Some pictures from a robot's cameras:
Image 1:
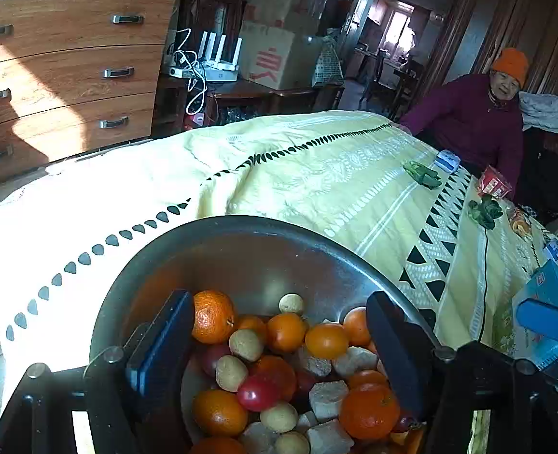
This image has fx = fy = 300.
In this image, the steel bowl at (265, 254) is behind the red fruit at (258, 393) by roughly 3.6in.
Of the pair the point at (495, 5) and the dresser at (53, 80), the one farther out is the point at (495, 5).
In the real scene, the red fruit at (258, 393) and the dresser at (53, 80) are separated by 36.3in, point to point.
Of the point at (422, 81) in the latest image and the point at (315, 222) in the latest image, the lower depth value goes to the point at (315, 222) in the latest image.
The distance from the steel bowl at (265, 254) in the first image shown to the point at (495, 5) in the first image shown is 88.8in.
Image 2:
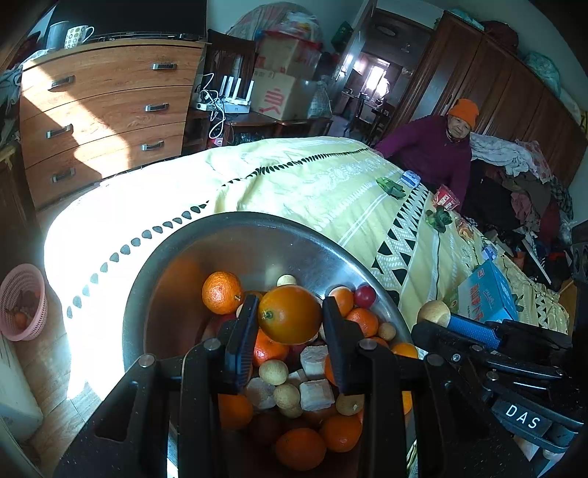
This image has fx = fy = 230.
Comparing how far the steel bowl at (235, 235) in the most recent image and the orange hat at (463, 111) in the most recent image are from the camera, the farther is the orange hat.
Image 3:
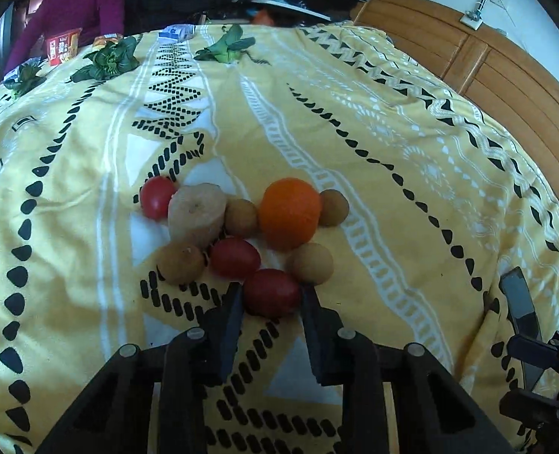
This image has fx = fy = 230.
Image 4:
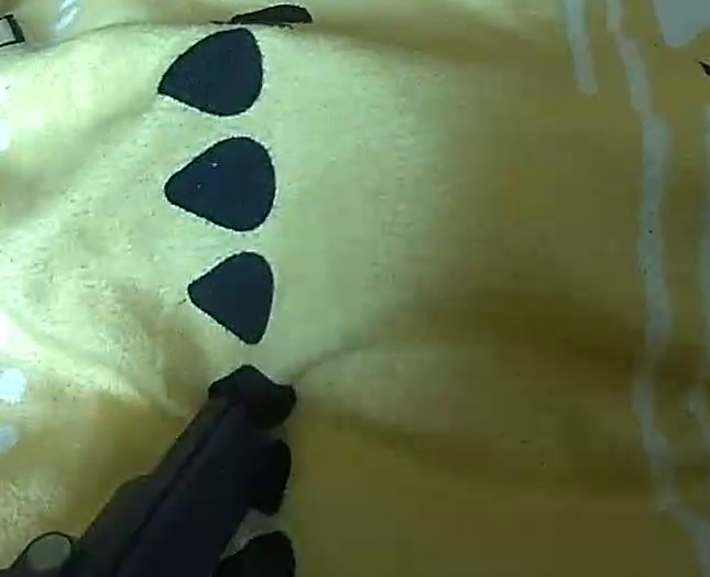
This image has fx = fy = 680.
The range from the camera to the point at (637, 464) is 3.3in.
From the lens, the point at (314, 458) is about 3.7in away.
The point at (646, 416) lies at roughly 3.4in from the camera.
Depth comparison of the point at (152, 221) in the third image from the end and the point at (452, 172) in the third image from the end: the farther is the point at (452, 172) in the third image from the end.
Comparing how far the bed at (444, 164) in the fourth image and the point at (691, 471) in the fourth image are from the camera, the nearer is the point at (691, 471) in the fourth image.
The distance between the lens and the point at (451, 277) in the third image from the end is 19.8in.
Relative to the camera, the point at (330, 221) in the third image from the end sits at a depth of 17.5in.
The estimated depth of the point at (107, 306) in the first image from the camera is 5.1in.
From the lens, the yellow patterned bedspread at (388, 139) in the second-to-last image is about 11.0in away.
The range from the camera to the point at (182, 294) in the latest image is 4.2in.
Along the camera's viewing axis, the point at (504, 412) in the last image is 3.6in out.
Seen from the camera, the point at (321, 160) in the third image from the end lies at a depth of 26.3in.
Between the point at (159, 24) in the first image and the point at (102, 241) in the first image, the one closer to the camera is the point at (102, 241) in the first image.
